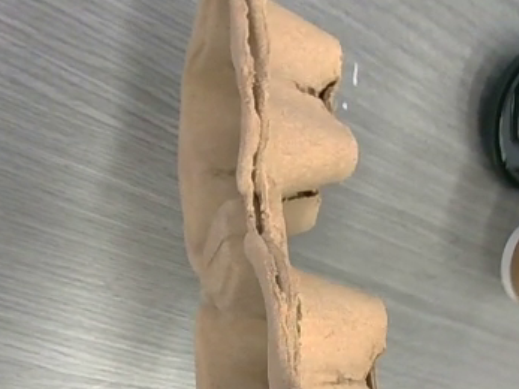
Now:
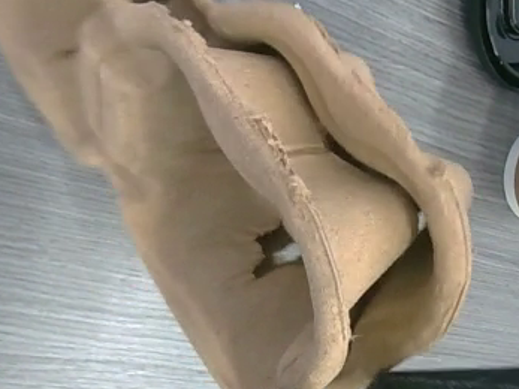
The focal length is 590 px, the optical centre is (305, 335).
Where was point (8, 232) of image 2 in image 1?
[81, 268]
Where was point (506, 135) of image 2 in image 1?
[506, 226]
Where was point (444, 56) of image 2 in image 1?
[461, 156]
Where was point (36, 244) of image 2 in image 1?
[103, 281]
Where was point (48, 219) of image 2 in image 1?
[116, 260]
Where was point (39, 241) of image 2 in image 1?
[106, 278]
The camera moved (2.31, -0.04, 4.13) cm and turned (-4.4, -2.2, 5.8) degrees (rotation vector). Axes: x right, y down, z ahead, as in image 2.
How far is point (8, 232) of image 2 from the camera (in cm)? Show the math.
In image 1: (81, 268)
Lens distortion: small
Corrected for the turn = (81, 268) rotated by (4.4, 2.2, -5.8) degrees = (97, 245)
Shift in x = 97 - 8 = 89 px
Pixels from centre = 97 - 305 = -208 px
Depth = (focal length * move right - pixels from centre * move ahead) / shift = (590 * 2.31 - (-208) * 4.13) / 89 = (1362.9 - (-859.04)) / 89 = 2221.94 / 89 = 25.0 cm
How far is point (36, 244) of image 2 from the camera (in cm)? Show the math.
In image 1: (103, 281)
Lens distortion: small
Corrected for the turn = (103, 281) rotated by (4.4, 2.2, -5.8) degrees = (120, 256)
Shift in x = 120 - 36 = 84 px
Pixels from centre = 120 - 305 = -185 px
Depth = (focal length * move right - pixels from centre * move ahead) / shift = (590 * 2.31 - (-185) * 4.13) / 84 = (1362.9 - (-764.05)) / 84 = 2126.95 / 84 = 25.3 cm
